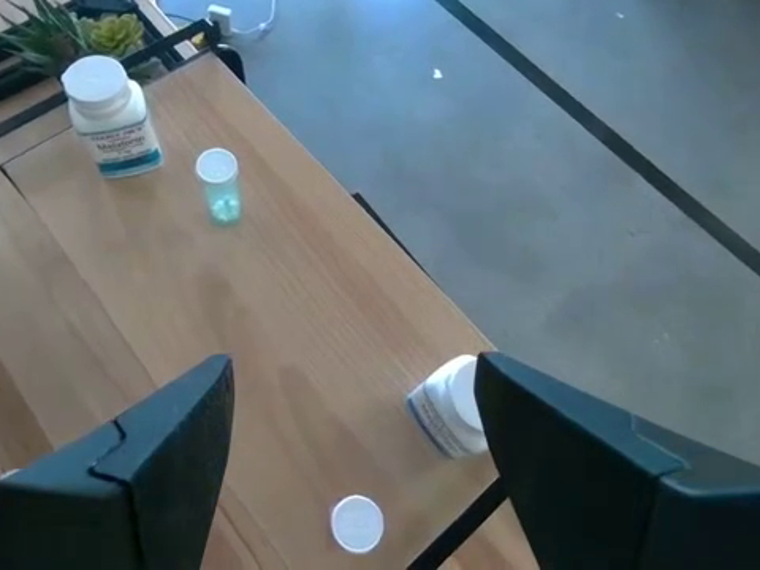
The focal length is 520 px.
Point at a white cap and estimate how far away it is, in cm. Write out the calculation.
Position in the image: (358, 521)
Opposite edges: (331, 524), (383, 524)
Span in the image = 383 - 331 = 52 px
Real span ≈ 2.6 cm
Distance from the camera = focal length × real span / span in the image = 520 × 2.6 / 52 = 26.0 cm
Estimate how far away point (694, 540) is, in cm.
5.4
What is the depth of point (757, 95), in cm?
179.2
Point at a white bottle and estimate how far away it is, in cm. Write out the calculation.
Position in the image: (108, 111)
Opposite edges: (91, 56), (128, 174)
Span in the image = √((128 - 91)² + (174 - 56)²) = 124 px
Real span ≈ 8.5 cm
Distance from the camera = focal length × real span / span in the image = 520 × 8.5 / 124 = 35.6 cm
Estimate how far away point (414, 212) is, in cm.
155.4
